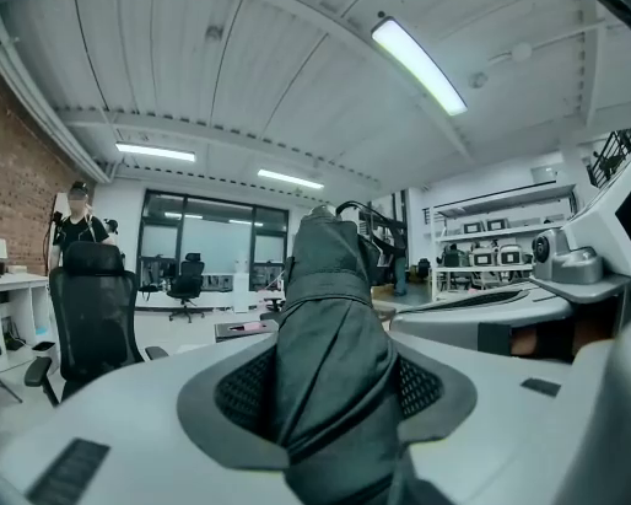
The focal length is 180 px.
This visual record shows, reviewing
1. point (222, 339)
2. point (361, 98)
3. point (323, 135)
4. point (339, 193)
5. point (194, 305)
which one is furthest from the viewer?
point (339, 193)

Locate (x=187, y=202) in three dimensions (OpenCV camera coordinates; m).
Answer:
(-2.908, -1.094, 3.688)

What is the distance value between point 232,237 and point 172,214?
145.3 centimetres

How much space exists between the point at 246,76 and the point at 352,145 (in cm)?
178.6

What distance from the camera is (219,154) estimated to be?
9.317 feet

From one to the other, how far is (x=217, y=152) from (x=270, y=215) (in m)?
2.211

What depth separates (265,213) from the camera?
474.6 cm

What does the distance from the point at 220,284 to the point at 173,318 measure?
1305 mm

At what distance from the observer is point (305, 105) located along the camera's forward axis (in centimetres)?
182.6

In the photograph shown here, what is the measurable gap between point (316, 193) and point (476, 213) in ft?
11.848

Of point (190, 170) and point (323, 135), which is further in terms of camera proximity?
point (190, 170)

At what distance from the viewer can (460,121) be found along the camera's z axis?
65.96 inches

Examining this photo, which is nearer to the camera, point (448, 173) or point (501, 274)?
point (501, 274)

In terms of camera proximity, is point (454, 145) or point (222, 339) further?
point (454, 145)

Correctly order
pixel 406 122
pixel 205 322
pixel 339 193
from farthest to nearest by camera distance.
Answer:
pixel 339 193
pixel 205 322
pixel 406 122

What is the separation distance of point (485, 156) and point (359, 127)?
2386mm

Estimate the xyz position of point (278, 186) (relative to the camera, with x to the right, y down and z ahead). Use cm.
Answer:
(-91.5, -158.7, 427.7)

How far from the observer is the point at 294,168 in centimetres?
342.2

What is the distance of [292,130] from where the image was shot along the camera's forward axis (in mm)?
2311

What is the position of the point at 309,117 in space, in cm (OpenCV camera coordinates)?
(-9.3, -172.2, 203.7)

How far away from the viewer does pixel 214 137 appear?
213.7 centimetres

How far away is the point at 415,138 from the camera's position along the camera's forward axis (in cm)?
222.0

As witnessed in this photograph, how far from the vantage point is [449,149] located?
2.301 meters
